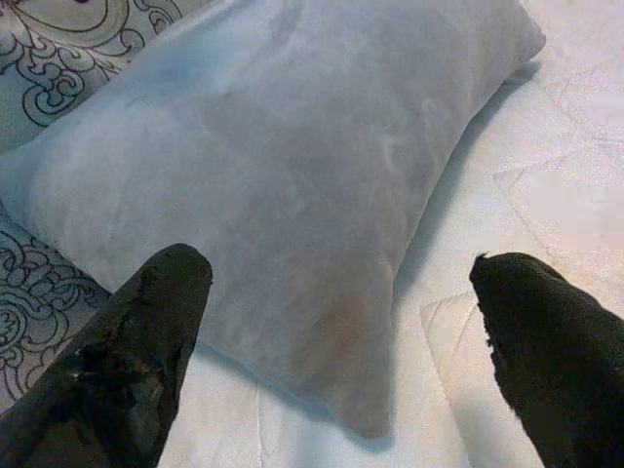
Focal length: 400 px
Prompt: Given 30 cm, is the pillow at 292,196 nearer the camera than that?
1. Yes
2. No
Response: 1

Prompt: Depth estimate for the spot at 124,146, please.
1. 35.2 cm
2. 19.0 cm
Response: 2

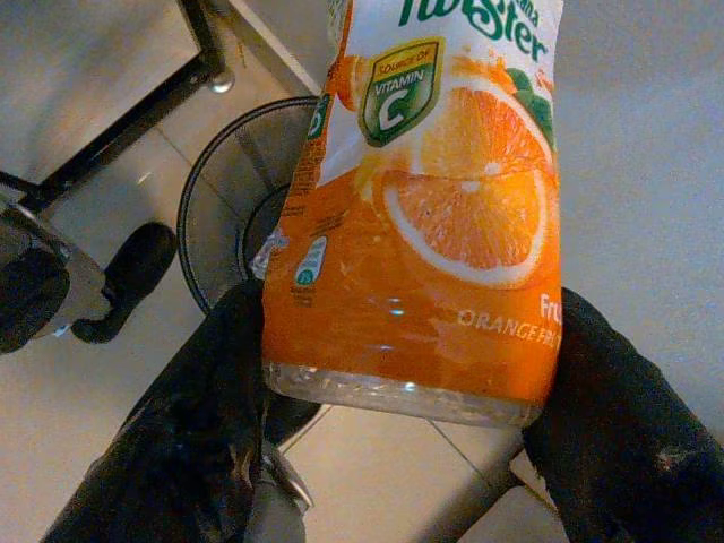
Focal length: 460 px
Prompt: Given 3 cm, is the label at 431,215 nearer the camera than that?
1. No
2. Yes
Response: 1

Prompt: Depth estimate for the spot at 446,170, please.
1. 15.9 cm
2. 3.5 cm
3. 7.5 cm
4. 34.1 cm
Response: 3

